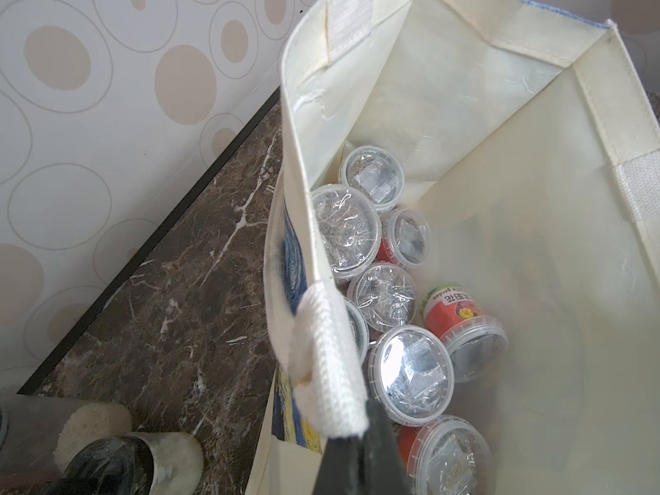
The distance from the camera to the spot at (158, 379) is 16.2 inches.
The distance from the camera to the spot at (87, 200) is 17.4 inches.
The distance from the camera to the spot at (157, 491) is 11.6 inches.
